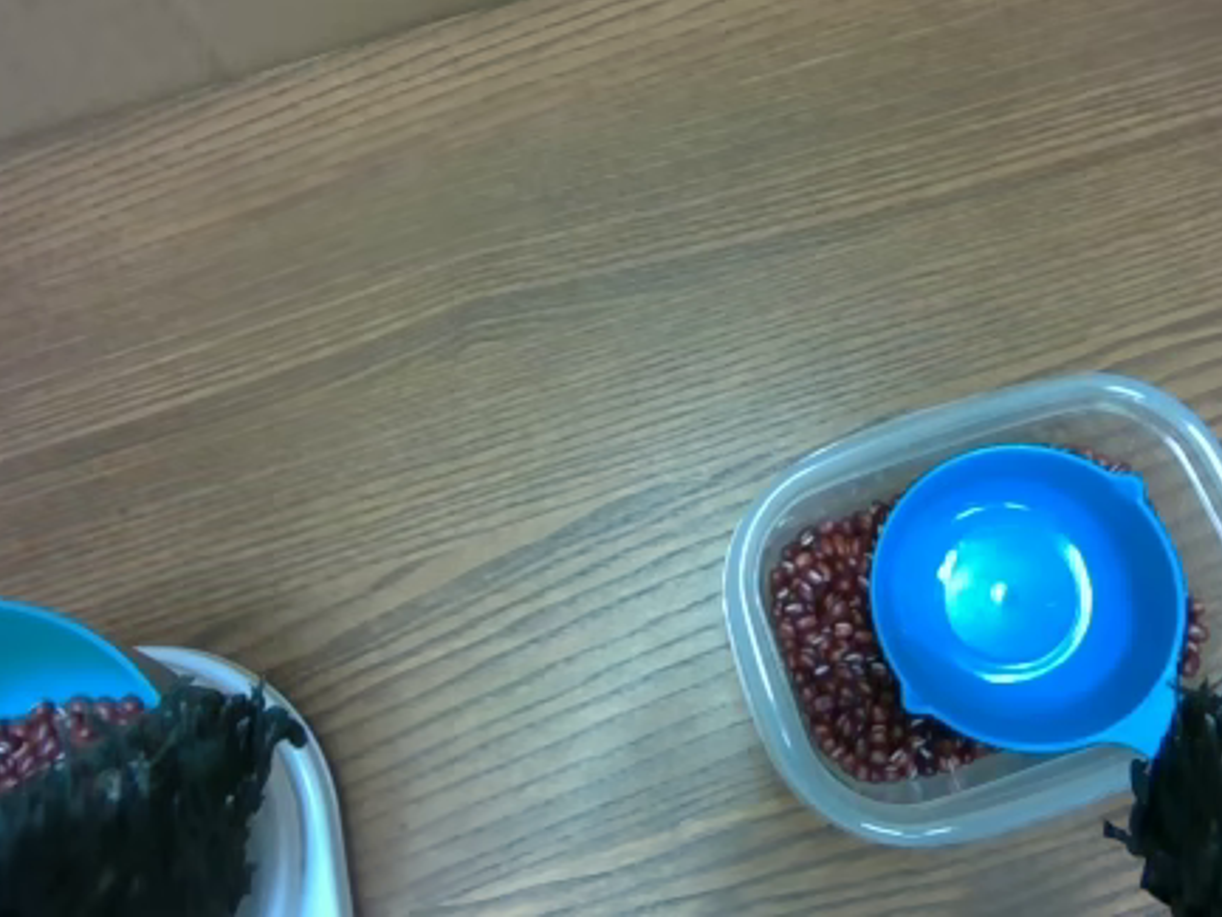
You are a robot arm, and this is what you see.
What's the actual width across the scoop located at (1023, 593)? ~8.8cm
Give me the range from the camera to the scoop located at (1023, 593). ~29.0cm
